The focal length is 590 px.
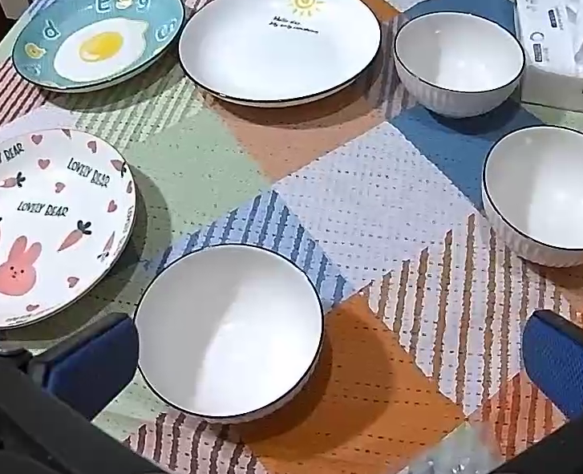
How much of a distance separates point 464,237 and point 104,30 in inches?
17.67

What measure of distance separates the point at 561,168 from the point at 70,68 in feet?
1.602

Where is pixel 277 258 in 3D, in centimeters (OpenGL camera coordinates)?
(-0.9, -1.4, -38.0)

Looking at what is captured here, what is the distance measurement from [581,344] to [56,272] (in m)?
0.410

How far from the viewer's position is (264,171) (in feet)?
1.630

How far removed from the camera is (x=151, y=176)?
1.650ft

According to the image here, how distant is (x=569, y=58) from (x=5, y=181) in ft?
1.718

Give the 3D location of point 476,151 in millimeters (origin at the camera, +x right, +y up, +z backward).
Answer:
(160, 73, -497)

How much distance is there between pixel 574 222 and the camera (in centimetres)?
42.1

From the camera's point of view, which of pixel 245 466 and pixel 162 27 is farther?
pixel 162 27

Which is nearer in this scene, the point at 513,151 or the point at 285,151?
the point at 513,151

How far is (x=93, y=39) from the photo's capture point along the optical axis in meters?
0.615

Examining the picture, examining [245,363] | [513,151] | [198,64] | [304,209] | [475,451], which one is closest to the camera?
[475,451]

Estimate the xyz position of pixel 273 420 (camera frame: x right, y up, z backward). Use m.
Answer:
(-0.012, -0.117, -0.371)

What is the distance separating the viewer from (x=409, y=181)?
0.481 meters

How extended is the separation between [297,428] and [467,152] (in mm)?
275

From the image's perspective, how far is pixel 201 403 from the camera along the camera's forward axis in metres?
0.373

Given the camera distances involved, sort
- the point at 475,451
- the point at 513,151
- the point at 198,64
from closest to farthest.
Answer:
the point at 475,451 < the point at 513,151 < the point at 198,64

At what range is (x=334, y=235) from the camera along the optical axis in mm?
456

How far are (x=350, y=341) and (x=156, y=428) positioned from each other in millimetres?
142

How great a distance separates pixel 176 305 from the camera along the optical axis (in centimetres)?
38.7

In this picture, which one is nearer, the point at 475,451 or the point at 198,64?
the point at 475,451

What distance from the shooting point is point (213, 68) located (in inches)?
22.26
